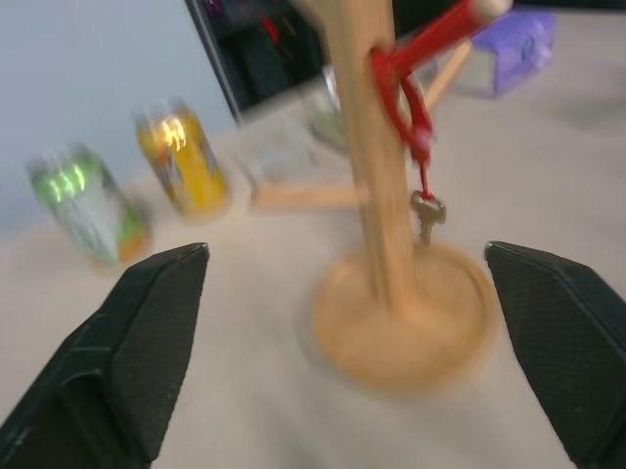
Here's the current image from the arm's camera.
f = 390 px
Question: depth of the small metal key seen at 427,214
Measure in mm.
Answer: 211 mm

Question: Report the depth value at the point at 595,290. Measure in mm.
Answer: 70 mm

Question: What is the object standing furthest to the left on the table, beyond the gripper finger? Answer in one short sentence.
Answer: It is a drink can coloured mostly green and silvery white.

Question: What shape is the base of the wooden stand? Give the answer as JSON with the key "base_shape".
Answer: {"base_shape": "round"}

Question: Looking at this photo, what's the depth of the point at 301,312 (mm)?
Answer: 311 mm

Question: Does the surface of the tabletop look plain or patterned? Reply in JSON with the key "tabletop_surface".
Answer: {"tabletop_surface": "plain"}

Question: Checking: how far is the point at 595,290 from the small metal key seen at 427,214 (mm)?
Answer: 144 mm

